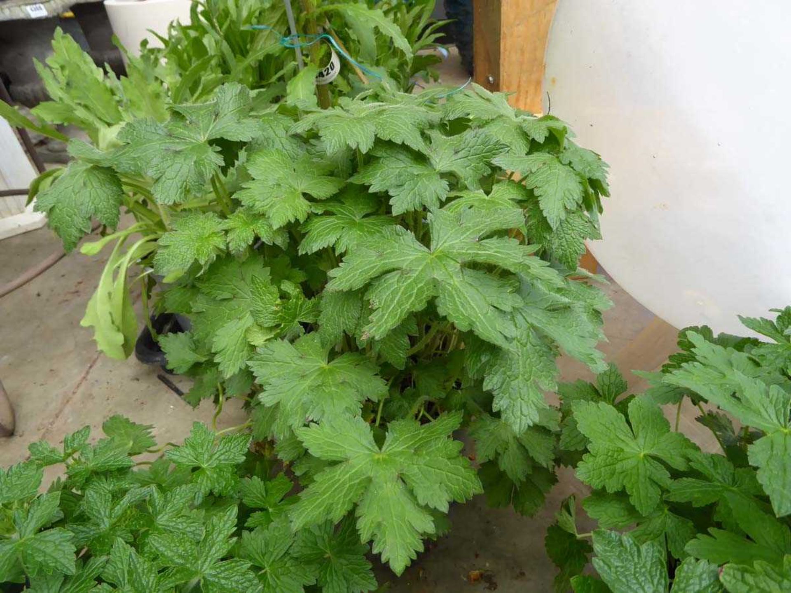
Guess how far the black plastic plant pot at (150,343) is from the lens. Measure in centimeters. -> The camera is 117.2 centimeters from the black plastic plant pot at (150,343).
